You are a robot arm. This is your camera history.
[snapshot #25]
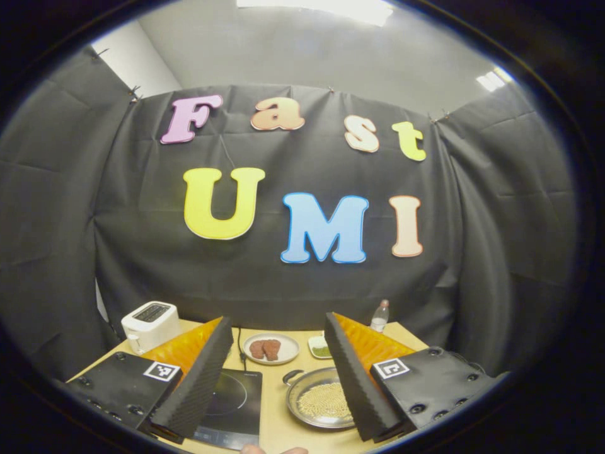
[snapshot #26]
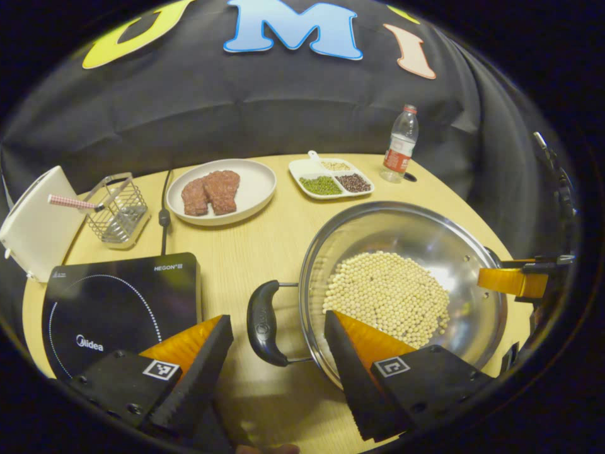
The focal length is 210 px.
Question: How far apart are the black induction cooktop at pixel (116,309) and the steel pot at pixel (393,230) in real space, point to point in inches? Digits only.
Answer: 14.2

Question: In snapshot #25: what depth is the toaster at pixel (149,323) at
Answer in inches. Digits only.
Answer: 16.6

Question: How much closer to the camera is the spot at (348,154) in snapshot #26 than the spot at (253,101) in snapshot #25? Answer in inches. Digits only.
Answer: 11.7

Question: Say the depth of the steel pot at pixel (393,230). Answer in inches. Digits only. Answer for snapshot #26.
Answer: 10.5

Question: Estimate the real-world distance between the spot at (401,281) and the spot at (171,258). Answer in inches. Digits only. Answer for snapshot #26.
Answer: 11.3

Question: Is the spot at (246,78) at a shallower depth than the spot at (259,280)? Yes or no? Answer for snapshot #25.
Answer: No.

